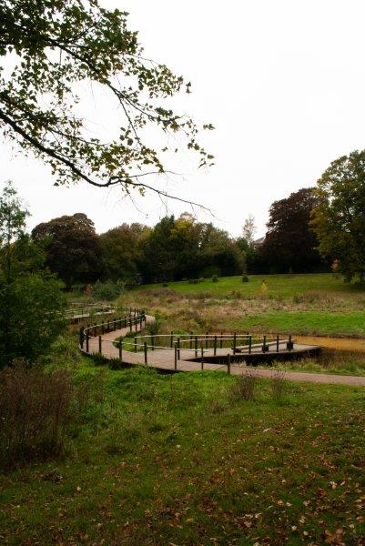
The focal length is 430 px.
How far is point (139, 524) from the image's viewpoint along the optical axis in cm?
507

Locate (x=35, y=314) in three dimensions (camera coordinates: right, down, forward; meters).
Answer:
(-3.80, 1.07, 11.16)

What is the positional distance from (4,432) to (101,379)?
4915 mm

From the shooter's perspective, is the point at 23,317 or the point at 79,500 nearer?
the point at 79,500

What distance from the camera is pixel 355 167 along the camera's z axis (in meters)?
43.3

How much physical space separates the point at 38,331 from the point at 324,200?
41677 mm

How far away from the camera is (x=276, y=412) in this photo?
9188 millimetres

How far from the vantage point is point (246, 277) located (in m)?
56.1

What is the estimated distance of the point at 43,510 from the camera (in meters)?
5.58

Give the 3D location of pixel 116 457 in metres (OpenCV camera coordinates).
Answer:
(-1.13, 3.14, 7.34)

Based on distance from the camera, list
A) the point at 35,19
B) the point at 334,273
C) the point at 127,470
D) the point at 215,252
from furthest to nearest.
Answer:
the point at 215,252, the point at 334,273, the point at 127,470, the point at 35,19

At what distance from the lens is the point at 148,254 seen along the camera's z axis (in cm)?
6738

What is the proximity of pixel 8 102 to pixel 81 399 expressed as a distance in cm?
608

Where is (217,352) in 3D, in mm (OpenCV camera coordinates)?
(1477, 3400, 18391)

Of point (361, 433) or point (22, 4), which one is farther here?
point (361, 433)

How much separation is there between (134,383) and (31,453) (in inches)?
206

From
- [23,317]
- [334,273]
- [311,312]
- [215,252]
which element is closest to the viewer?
[23,317]

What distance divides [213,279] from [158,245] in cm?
1253

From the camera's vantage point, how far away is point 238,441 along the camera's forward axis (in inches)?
295

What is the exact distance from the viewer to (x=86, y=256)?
53.2 metres

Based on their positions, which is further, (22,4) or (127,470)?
(127,470)

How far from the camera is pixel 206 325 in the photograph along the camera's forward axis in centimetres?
3134

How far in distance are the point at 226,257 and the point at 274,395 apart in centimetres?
5643
